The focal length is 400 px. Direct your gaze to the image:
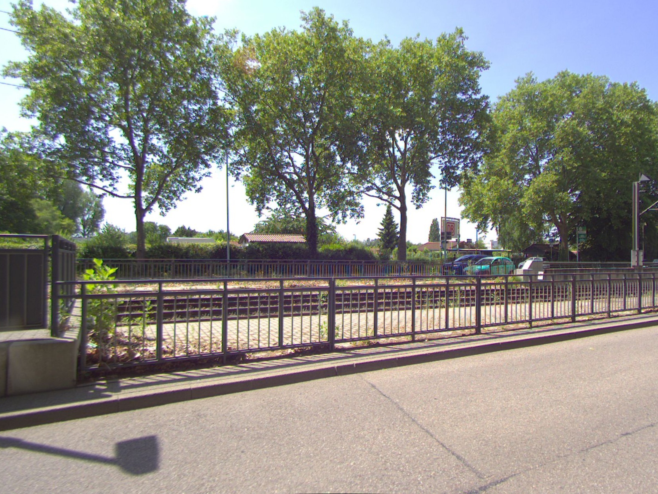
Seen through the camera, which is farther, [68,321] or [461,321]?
[461,321]

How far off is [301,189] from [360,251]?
8.01m

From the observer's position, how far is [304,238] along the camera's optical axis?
106ft

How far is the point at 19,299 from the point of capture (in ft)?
12.7

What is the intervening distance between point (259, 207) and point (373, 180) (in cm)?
1250

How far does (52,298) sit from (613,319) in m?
9.65

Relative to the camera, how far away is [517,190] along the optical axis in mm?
44919

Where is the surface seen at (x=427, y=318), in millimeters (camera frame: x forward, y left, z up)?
(7691, -1905, -1315)

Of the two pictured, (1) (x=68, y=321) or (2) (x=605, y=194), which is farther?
(2) (x=605, y=194)

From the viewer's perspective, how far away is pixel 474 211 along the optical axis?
1997 inches

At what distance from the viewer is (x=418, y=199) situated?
39642 mm

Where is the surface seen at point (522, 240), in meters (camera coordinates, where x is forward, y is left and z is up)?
(67.79, -32.95, 1.07)

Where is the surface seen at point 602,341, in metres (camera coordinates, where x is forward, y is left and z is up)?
(6.69, -4.64, -1.54)

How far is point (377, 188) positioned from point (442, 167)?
20.0 ft

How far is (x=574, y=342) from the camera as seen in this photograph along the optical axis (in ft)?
22.0

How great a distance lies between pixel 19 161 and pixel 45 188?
10.1ft

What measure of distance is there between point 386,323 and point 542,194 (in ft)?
134

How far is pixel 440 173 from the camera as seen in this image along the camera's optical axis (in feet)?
120

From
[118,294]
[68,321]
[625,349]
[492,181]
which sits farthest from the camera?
[492,181]

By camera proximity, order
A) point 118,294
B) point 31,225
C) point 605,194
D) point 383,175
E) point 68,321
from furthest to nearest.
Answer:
1. point 31,225
2. point 605,194
3. point 383,175
4. point 68,321
5. point 118,294

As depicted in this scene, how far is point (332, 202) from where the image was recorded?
4030 cm

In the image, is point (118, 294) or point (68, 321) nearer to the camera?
point (118, 294)

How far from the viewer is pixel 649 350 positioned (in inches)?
244
